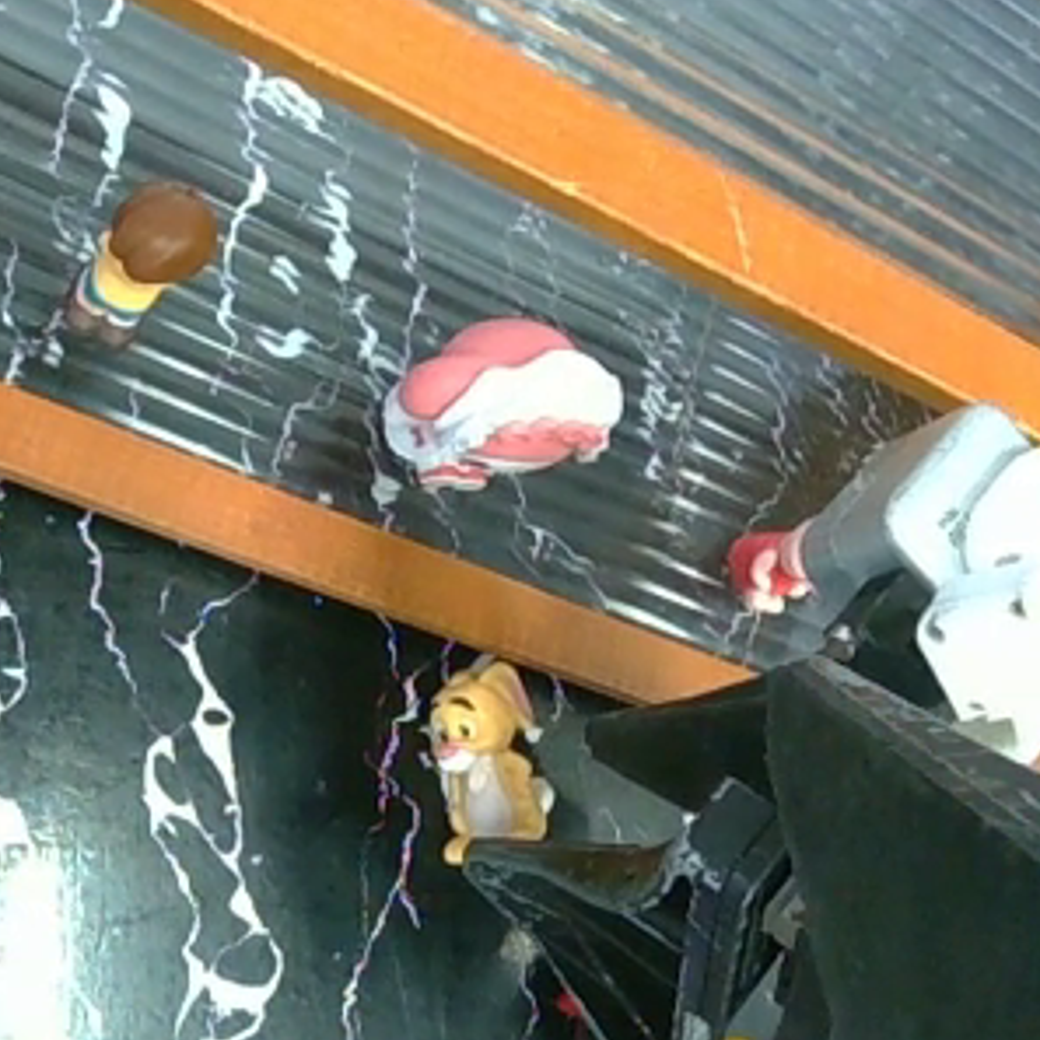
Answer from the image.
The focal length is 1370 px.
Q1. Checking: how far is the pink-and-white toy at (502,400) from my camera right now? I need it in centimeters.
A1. 32.4 centimeters.

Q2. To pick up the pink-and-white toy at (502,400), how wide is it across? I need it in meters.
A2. 0.038 meters.

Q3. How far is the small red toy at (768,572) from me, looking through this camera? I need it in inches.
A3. 15.8 inches.

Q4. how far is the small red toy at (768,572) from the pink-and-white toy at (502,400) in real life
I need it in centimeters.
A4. 12.3 centimeters.

